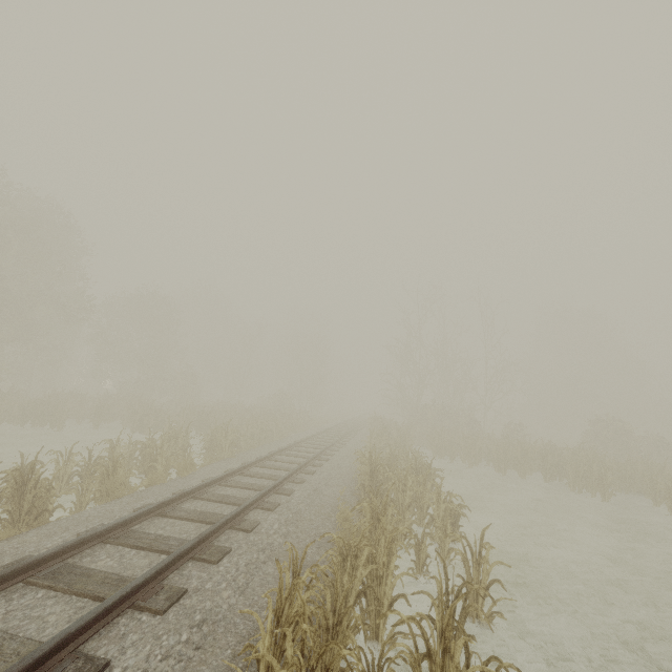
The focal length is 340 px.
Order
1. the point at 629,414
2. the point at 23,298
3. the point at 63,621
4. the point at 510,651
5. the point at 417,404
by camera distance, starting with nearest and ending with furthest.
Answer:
the point at 63,621 < the point at 510,651 < the point at 23,298 < the point at 417,404 < the point at 629,414

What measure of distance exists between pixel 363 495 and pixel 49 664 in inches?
341

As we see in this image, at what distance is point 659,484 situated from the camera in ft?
43.0

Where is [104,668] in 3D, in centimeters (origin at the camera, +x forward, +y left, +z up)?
(310, 213, -306)

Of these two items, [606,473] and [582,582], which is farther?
[606,473]

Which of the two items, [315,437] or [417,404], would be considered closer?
[315,437]

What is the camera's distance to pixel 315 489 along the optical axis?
9.66 meters

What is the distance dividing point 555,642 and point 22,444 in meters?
20.5

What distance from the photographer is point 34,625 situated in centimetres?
356

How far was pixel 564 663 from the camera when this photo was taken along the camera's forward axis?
5.20 metres

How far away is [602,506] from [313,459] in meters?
11.9

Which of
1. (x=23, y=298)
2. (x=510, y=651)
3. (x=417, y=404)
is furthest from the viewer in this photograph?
(x=417, y=404)

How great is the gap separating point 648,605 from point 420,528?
476 centimetres

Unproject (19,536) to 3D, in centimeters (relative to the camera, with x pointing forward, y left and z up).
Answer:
(580, 547, -345)

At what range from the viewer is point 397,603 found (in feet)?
20.9

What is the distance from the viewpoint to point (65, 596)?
4.05m

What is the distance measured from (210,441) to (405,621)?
1251 centimetres

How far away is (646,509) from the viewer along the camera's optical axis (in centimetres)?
1366

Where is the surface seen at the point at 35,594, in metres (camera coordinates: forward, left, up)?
(4.04, 3.61, -3.11)

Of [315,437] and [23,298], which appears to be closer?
[315,437]

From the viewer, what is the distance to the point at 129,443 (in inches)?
479

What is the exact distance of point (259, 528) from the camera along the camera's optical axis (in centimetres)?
650
